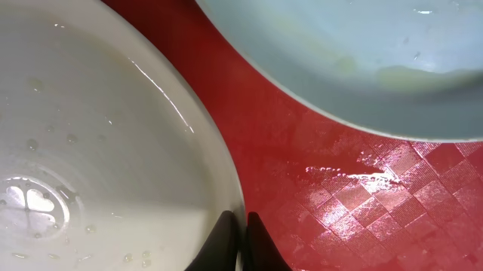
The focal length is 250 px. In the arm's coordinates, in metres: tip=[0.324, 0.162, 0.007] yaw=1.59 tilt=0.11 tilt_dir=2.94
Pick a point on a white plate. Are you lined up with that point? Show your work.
White plate: at (119, 185)
Spot straight below the gripper: (238, 203)
Error right in the picture ≈ -0.048 m
Error up in the picture ≈ 0.012 m
Picture right, in the arm's axes = (cos(yaw), sin(yaw)) = (cos(1.59), sin(1.59)) = (-0.019, 1.000)
Picture up, in the arm's axes = (-sin(yaw), cos(yaw)) = (-1.000, -0.019)
Move = error right × picture right + error up × picture up = -0.048 × (-0.019, 1.000) + 0.012 × (-1.000, -0.019) = (-0.011, -0.048) m
New position = tip + move = (0.324, 0.162) + (-0.011, -0.048) = (0.313, 0.114) m
Length of the move = √((-0.011)² + (-0.048)²) = 0.049 m
Lined up (within 0.02 m)? 0.049 ≥ 0.02, so no
